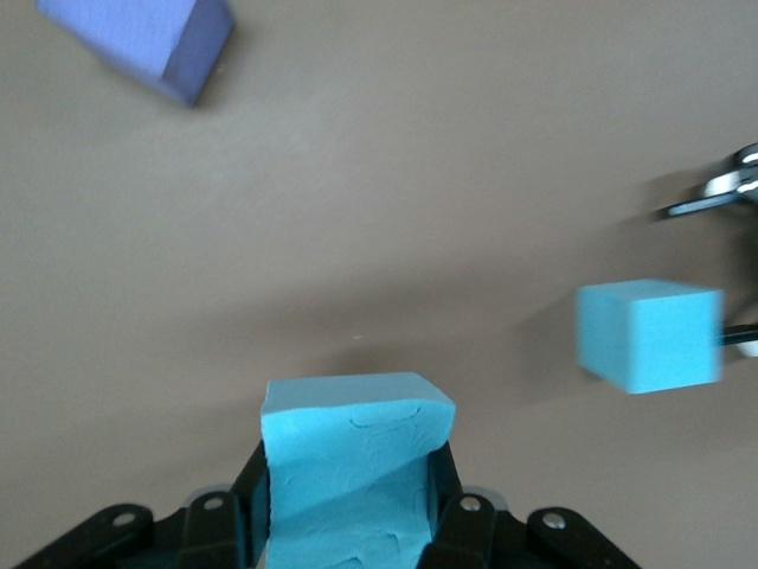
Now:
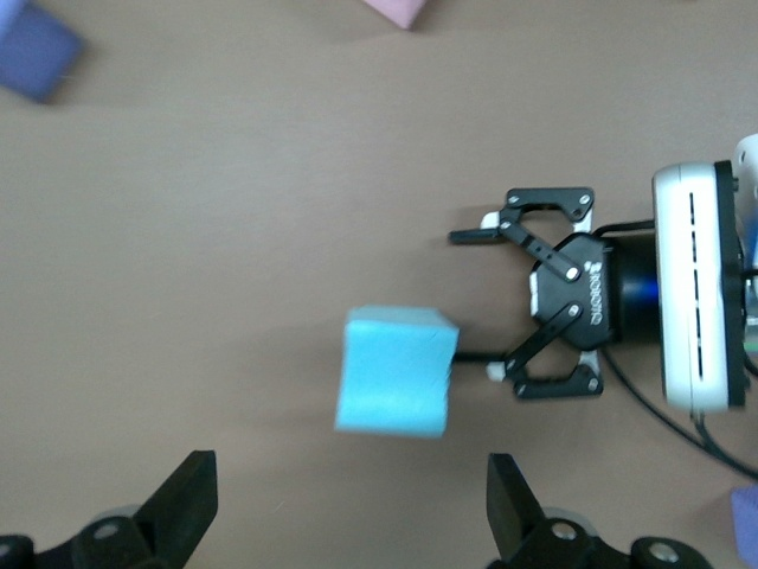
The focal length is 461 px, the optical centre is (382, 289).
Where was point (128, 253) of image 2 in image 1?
[310, 274]
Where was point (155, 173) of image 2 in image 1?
[333, 175]
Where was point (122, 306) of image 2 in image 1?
[310, 337]
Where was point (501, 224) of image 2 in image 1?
[740, 186]
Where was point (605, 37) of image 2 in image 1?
out of view
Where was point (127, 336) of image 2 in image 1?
[319, 369]
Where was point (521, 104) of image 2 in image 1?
[719, 50]
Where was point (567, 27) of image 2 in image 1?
out of view
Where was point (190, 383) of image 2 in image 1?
hidden
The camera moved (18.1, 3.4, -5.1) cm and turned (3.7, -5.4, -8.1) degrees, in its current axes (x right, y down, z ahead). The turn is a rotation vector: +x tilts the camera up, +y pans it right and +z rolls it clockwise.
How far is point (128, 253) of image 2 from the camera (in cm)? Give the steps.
In image 1: (310, 274)
Lens distortion: small
With the camera's turn undone = (310, 274) rotated by (-3.7, 5.4, 8.1) degrees = (355, 297)
Disparity in x = 355 - 128 = 227 px
Pixels from centre = 355 - 382 = -27 px
Depth = (focal length × move right - pixels from centre × move ahead) / disparity = (461 × 18.1 - (-27) × (-5.1)) / 227 = (8344.1 - 137.7) / 227 = 8206.4 / 227 = 36.2 cm
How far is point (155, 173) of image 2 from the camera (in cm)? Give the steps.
In image 1: (333, 175)
Lens distortion: small
With the camera's turn undone = (333, 175) rotated by (-3.7, 5.4, 8.1) degrees = (391, 204)
Disparity in x = 391 - 155 = 236 px
Pixels from centre = 391 - 382 = 9 px
Depth = (focal length × move right - pixels from centre × move ahead) / disparity = (461 × 18.1 - 9 × (-5.1)) / 236 = (8344.1 - (-45.9)) / 236 = 8390 / 236 = 35.6 cm
